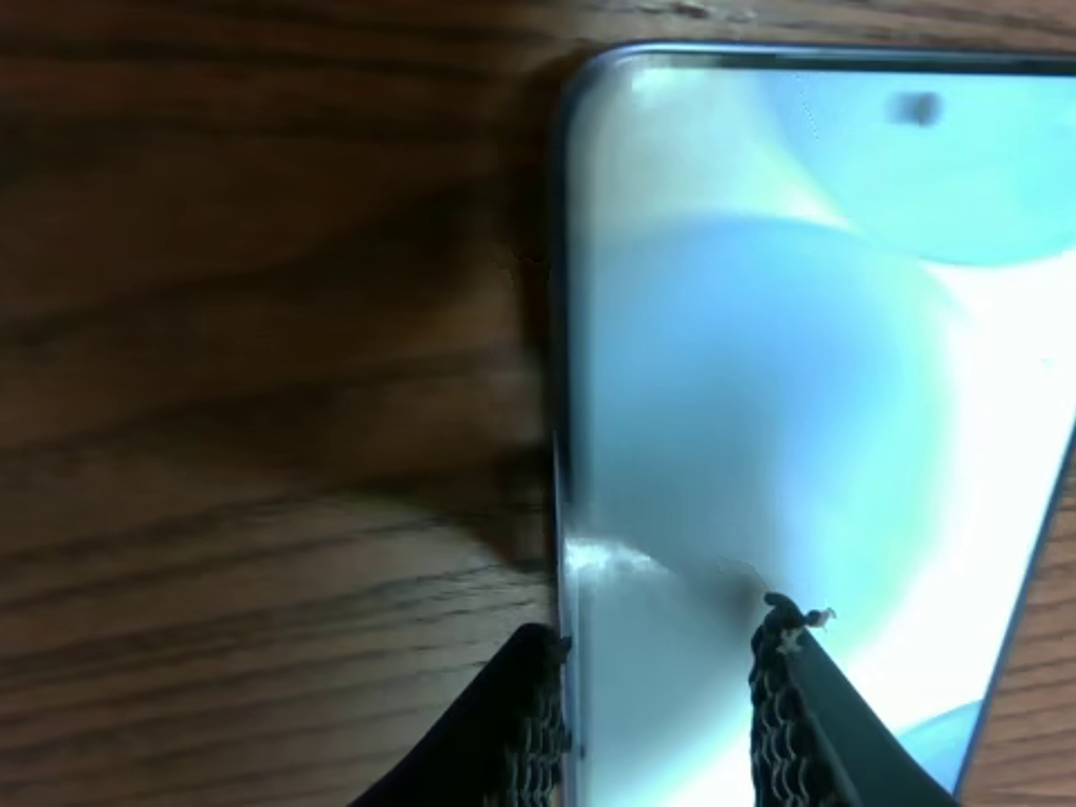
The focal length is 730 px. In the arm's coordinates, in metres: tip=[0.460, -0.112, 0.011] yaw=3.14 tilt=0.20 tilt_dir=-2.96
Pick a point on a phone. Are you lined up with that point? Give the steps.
Phone: at (852, 214)
Going straight down, the gripper lands at: (614, 617)
Error right in the image ~ 0.027 m
Error up in the image ~ 0.056 m
Image right, in the arm's axes = (cos(yaw), sin(yaw)) = (cos(3.14), sin(3.14)) = (-1.000, 0.002)
Image up, in the arm's axes = (-sin(yaw), cos(yaw)) = (-0.002, -1.000)
Move = error right * image right + error up * image up = 0.027 * (-1.000, 0.002) + 0.056 * (-0.002, -1.000) = (-0.027, -0.056) m
Goal = tip + move = (0.460, -0.112) + (-0.027, -0.056) = (0.433, -0.168) m
Length of the move = sqrt((-0.027)**2 + (-0.056)**2) = 0.062 m
Lined up (within 0.02 m)? 0.062 >= 0.02, so no
